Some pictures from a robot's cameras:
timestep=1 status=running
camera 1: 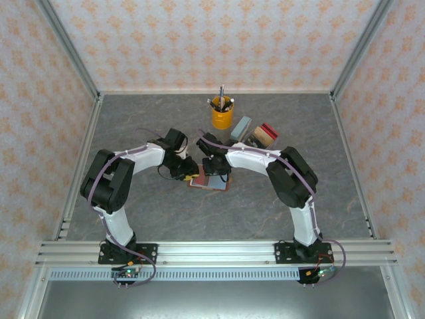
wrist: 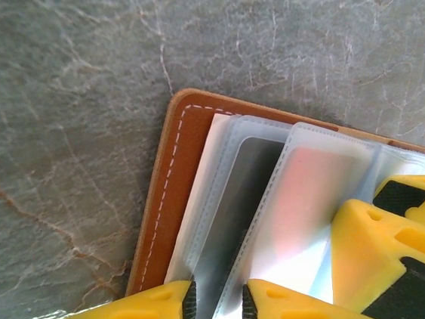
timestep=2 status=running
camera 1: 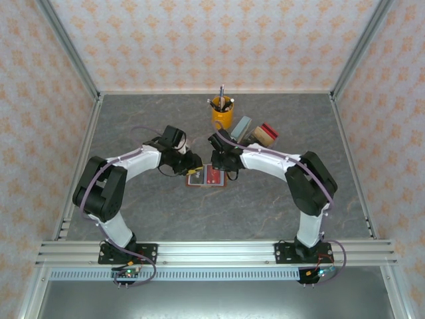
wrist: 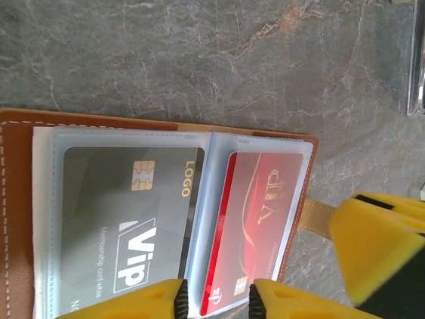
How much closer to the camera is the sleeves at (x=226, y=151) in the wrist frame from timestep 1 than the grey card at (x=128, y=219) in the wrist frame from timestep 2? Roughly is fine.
32mm.
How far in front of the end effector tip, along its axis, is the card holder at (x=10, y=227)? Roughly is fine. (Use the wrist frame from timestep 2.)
Approx. 6mm.
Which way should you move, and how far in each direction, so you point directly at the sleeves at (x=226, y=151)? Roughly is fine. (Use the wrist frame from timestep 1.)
Right by 2mm, up by 46mm.
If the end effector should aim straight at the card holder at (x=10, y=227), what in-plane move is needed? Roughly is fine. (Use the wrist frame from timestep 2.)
Left by 64mm, up by 20mm.
